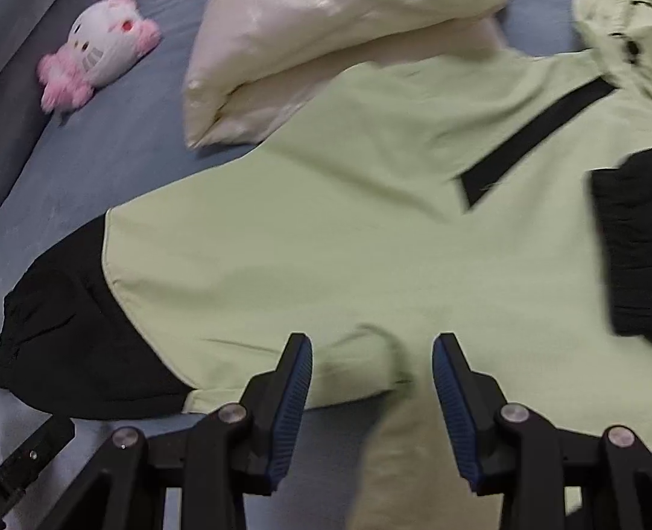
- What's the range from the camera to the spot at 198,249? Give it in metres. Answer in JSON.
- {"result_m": 0.25}
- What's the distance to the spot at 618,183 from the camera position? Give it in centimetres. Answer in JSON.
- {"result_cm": 18}
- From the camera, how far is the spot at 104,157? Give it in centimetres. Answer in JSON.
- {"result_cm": 37}
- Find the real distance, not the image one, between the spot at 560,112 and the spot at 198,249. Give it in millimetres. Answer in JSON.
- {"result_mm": 288}
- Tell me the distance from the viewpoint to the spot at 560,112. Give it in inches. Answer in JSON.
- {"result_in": 9}
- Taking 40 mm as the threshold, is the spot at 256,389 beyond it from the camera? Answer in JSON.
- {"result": true}
